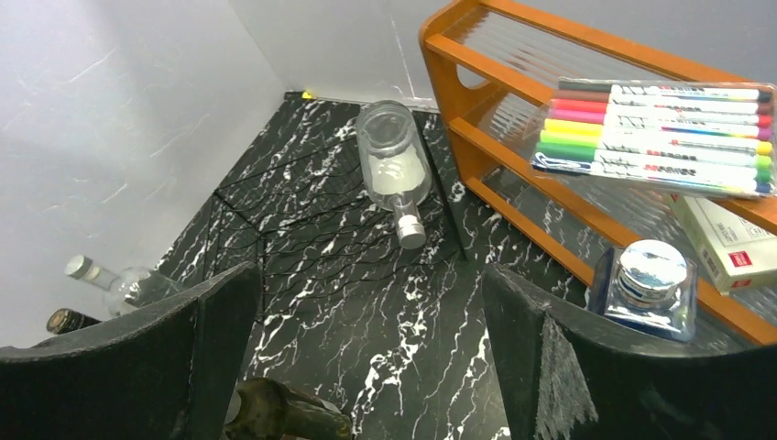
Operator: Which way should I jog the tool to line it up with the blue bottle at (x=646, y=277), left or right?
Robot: Right.
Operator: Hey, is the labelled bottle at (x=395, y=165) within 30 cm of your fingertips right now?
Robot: No.
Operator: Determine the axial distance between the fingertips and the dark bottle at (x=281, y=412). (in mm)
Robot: 30 mm.
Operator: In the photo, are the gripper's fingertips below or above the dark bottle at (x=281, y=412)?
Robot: Above.
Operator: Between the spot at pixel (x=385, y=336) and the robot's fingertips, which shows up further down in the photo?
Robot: The spot at pixel (x=385, y=336).
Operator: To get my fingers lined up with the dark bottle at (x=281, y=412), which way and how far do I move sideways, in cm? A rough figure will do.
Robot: 10 cm left.
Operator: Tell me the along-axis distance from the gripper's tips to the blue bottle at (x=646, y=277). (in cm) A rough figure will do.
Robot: 4 cm.
